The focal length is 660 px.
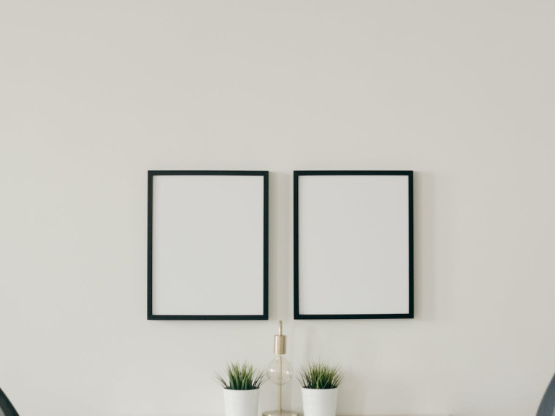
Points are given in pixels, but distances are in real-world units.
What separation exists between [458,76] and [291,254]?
903 mm

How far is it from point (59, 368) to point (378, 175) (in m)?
1.34

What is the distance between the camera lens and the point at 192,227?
7.80 feet

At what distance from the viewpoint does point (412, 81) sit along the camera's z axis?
7.99 feet

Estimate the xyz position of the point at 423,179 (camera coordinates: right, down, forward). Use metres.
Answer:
(0.54, -0.10, 2.42)

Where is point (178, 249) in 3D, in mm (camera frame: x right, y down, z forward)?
(-356, 148, 2372)

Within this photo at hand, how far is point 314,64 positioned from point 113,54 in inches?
29.1

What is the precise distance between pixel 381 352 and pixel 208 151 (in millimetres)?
966

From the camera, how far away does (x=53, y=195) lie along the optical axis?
2400mm

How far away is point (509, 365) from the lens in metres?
2.39

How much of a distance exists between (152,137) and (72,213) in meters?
0.40

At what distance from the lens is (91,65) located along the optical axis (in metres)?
2.43

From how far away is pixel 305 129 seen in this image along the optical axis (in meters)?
2.42

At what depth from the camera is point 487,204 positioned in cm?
242

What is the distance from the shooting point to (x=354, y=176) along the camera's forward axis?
2392 millimetres

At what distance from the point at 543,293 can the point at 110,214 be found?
5.26 feet

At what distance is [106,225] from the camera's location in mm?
2397

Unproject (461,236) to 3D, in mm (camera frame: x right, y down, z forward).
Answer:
(672, 103, 2408)
